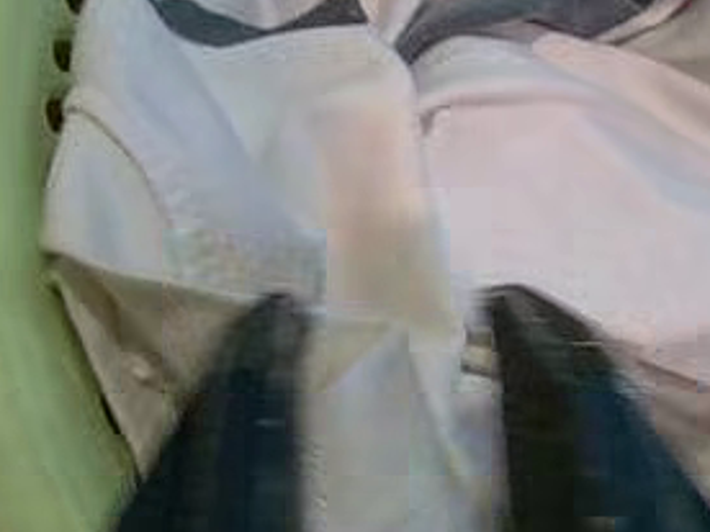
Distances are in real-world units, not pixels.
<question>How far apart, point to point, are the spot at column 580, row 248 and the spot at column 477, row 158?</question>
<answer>1.9 centimetres.</answer>
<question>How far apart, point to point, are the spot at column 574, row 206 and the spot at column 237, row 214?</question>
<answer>4.7 centimetres.</answer>
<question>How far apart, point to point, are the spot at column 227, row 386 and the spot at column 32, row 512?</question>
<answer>4.1 centimetres.</answer>
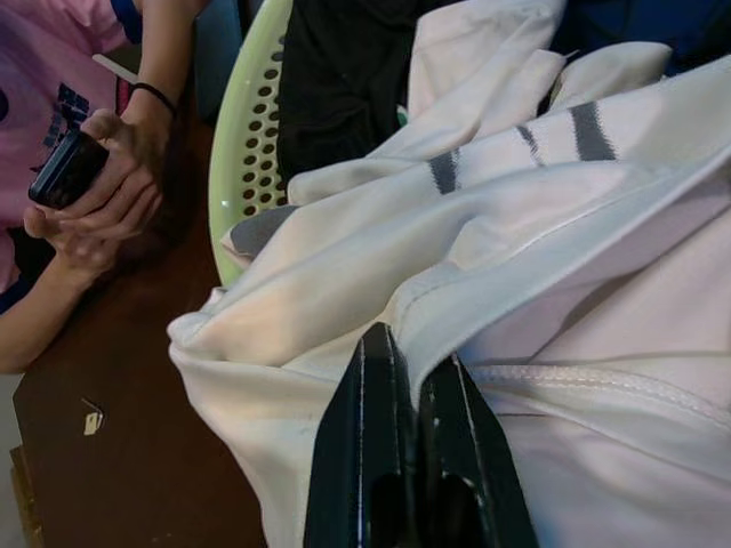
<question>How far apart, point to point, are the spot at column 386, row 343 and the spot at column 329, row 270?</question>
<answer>3.4 centimetres.</answer>
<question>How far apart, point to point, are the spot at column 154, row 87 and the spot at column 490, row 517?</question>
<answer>53.3 centimetres.</answer>
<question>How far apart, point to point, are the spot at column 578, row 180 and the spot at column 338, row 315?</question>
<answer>6.9 centimetres.</answer>
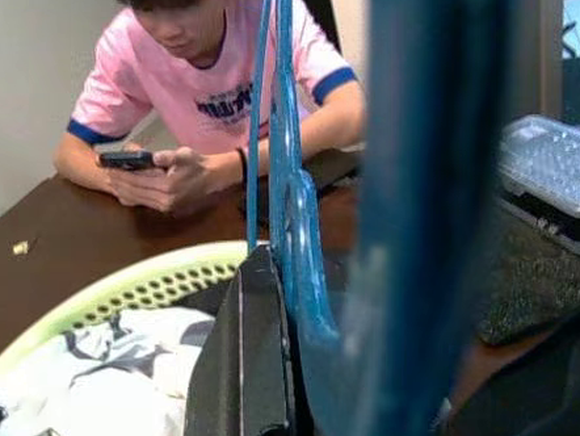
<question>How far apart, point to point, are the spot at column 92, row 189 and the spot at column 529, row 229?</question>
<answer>63.7 centimetres.</answer>
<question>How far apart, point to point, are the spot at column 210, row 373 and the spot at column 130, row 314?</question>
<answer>37.8 centimetres.</answer>
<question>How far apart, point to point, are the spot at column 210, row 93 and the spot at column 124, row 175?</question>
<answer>28.4 centimetres.</answer>
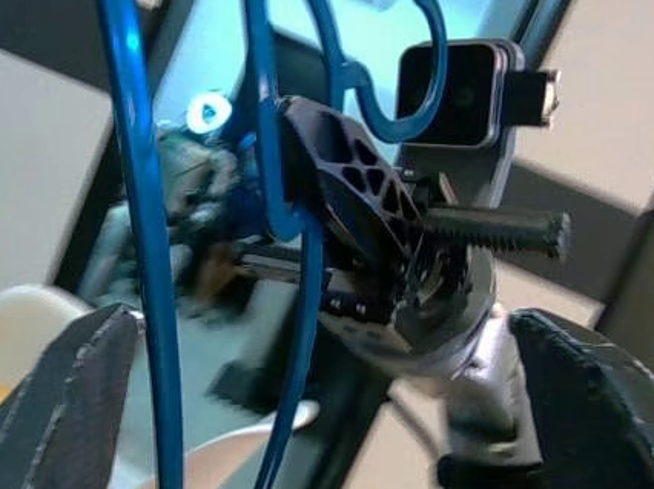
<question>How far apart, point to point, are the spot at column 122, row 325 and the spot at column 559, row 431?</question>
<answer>6.8 centimetres.</answer>
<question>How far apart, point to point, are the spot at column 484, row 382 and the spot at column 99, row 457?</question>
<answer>20.2 centimetres.</answer>
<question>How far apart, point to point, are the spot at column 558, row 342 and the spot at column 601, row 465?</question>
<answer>2.0 centimetres.</answer>
